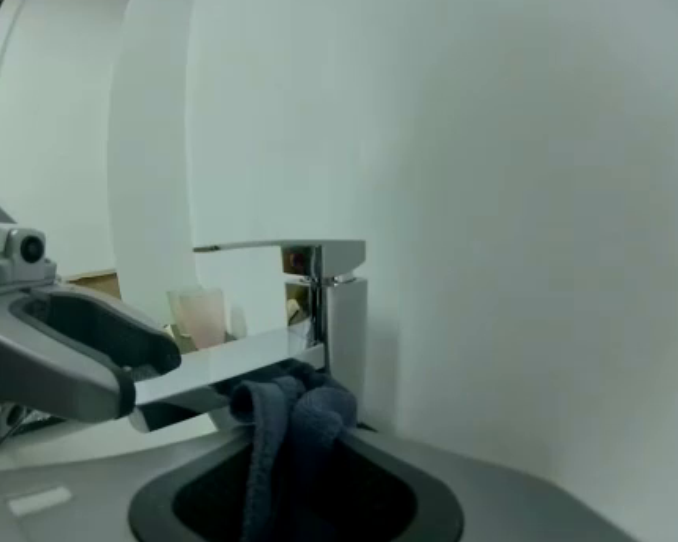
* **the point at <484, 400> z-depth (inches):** 6
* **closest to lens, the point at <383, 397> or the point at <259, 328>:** point at <383, 397>
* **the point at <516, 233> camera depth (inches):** 5
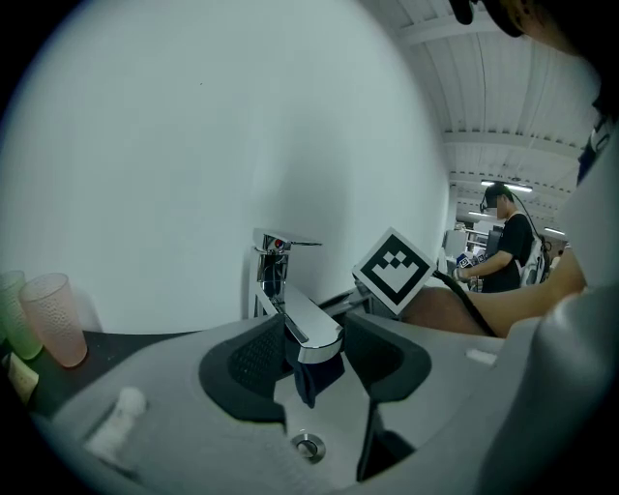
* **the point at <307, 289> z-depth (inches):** 13
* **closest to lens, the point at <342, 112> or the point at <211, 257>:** point at <211, 257>
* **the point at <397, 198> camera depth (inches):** 21
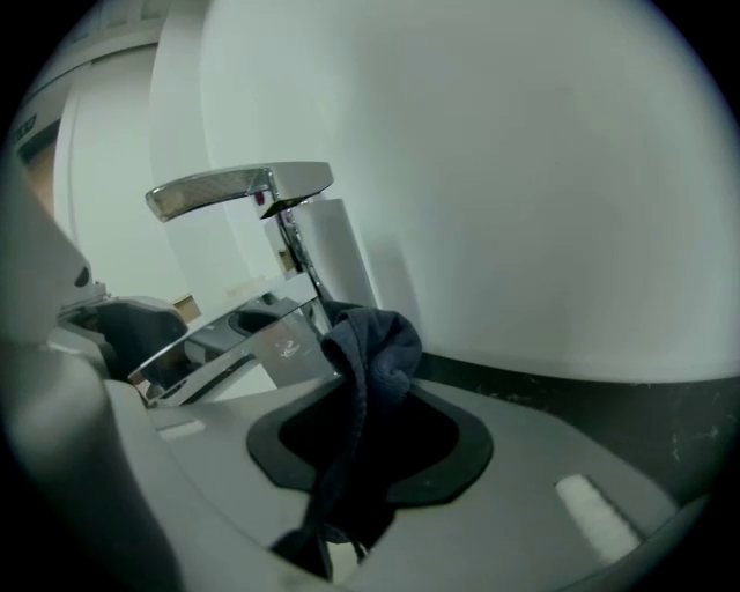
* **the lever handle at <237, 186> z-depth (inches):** 3
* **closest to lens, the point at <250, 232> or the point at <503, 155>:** point at <503, 155>
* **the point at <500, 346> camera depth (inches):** 5
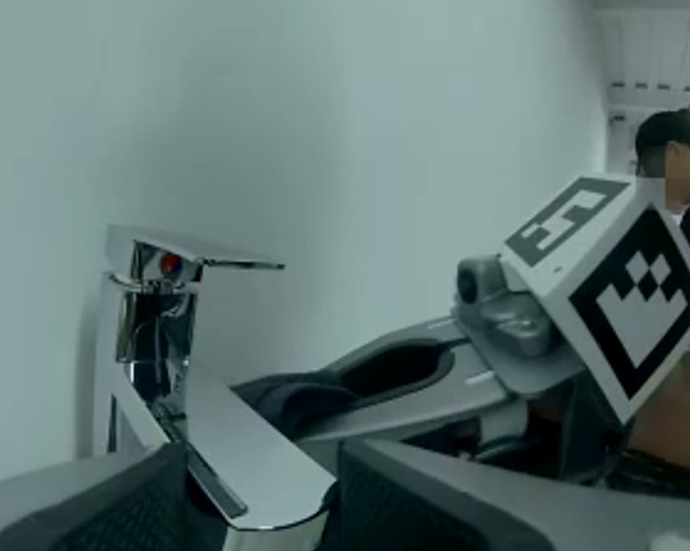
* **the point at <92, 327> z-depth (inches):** 8
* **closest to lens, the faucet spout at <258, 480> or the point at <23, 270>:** faucet spout at <258, 480>
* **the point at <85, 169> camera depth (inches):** 7
